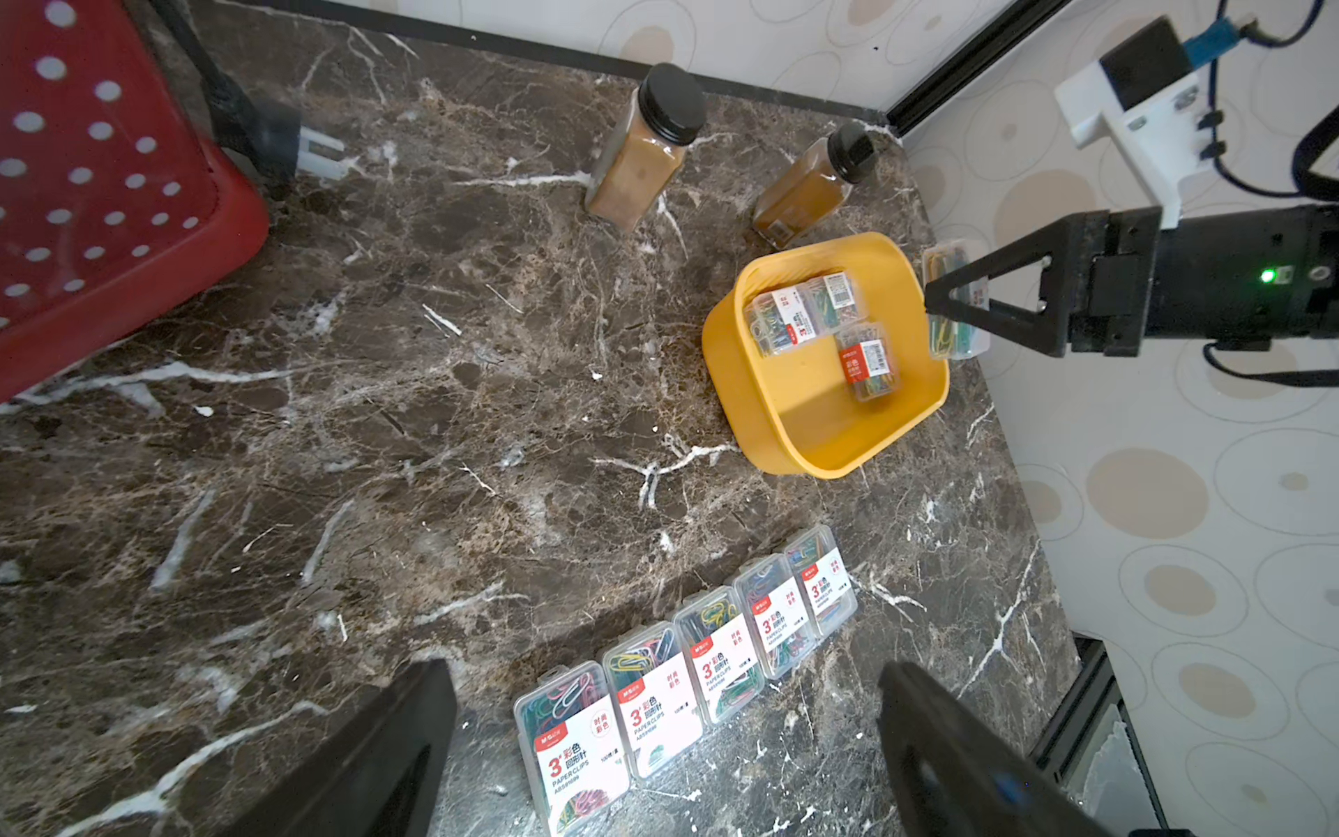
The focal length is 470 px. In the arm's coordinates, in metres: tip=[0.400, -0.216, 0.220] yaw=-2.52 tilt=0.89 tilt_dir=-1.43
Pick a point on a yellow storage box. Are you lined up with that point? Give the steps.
Yellow storage box: at (802, 425)
Spot straight below the gripper: (485, 609)
Gap right in the picture ≈ 0.254 m
Gap up in the picture ≈ 0.135 m
Picture right, in the arm's axes = (cos(yaw), sin(yaw)) = (cos(-2.52), sin(-2.52)) = (-0.813, -0.582)
Picture up, in the arm's axes = (-sin(yaw), cos(yaw)) = (0.582, -0.813)
Move = gap right × picture right + gap up × picture up = 0.254 × (-0.813, -0.582) + 0.135 × (0.582, -0.813) = (-0.128, -0.258) m
Target = tip + move = (0.400, -0.216) + (-0.128, -0.258) = (0.272, -0.474) m
Distance to move = √((-0.128)² + (-0.258)²) = 0.288 m
Lined up (within 0.02 m)? 0.288 ≥ 0.02, so no
